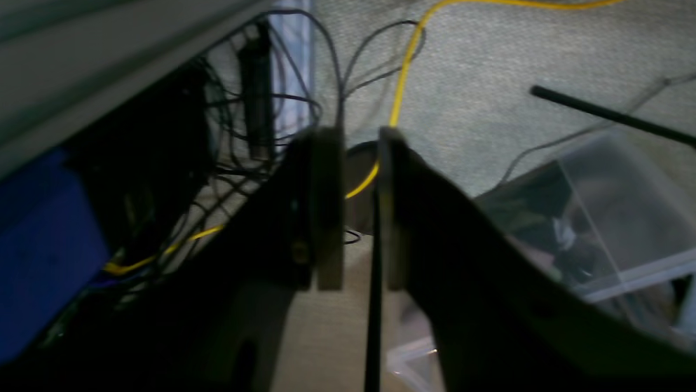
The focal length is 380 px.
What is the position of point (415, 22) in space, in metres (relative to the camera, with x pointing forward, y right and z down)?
(0.560, 0.101, -0.260)

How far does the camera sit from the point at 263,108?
0.61 metres

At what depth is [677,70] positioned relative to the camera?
1.854 feet

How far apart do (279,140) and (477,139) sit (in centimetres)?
34.7

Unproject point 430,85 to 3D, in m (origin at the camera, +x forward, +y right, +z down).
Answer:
(0.618, 0.136, -0.182)

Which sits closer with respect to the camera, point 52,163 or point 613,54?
point 52,163

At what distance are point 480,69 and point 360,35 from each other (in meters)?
0.20

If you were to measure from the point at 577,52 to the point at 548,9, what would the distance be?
0.279 ft

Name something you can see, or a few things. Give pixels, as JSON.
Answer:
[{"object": "clear plastic storage bin", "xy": [617, 231]}, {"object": "yellow cable", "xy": [510, 1]}]

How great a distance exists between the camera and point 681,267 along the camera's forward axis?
432 millimetres

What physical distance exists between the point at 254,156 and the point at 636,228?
58.3 cm

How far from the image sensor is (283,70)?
58.0cm

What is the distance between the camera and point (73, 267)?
0.478 ft

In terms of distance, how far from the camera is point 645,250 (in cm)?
47.6

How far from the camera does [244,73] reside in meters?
0.58

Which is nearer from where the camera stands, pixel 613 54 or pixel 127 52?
pixel 127 52

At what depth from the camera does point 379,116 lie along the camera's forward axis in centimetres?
66.0

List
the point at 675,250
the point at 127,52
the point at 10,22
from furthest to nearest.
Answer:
the point at 675,250, the point at 127,52, the point at 10,22
